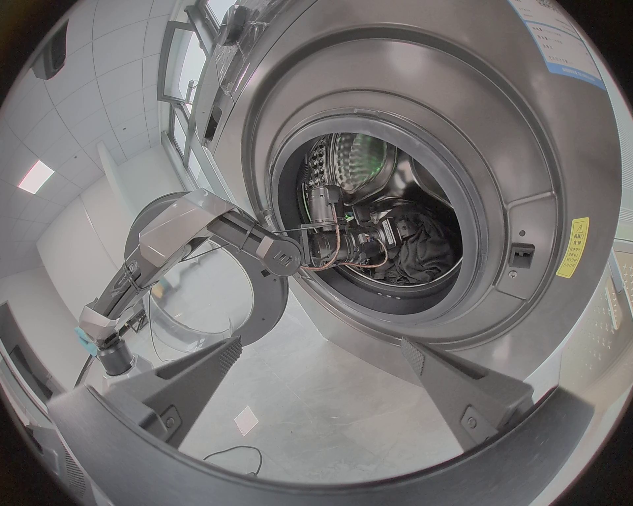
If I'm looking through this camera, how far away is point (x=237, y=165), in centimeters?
29.0 cm
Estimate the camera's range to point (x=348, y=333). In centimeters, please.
43.2 cm
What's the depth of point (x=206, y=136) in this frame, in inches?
11.1 in
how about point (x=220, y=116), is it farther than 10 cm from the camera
yes
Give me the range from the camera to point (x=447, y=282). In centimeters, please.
21.4 cm
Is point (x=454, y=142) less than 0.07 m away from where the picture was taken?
no
